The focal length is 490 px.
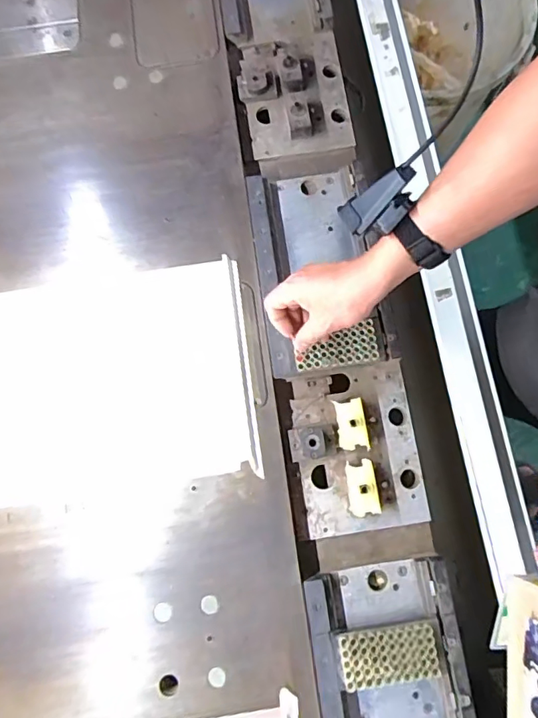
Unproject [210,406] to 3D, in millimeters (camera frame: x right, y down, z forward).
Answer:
(-70, 57, 612)

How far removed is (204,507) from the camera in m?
0.586

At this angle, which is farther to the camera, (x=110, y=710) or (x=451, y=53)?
(x=451, y=53)

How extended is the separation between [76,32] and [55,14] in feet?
0.162

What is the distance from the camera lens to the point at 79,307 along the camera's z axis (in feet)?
2.102

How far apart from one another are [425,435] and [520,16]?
89.7 cm

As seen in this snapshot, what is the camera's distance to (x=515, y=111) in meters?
0.351

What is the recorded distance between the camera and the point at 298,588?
1.868 feet

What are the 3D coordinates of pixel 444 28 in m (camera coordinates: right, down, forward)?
(0.449, -0.849, 1.184)

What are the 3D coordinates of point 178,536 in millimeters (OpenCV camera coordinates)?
(-103, 202, 584)

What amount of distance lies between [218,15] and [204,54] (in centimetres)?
6.2

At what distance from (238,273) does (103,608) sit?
1.369 ft

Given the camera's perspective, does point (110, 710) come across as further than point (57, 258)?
No

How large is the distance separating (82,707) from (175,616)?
0.128m

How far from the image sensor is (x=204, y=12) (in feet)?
2.287

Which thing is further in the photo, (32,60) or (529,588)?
(32,60)

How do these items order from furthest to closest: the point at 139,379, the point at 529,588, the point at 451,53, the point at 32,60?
the point at 451,53, the point at 32,60, the point at 139,379, the point at 529,588

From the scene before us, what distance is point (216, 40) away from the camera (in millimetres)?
695

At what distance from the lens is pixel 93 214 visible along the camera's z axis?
0.664 m

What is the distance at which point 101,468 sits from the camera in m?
0.607

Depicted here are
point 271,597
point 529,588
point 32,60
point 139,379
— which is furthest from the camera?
point 32,60

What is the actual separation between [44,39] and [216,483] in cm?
69.2

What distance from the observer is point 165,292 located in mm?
632
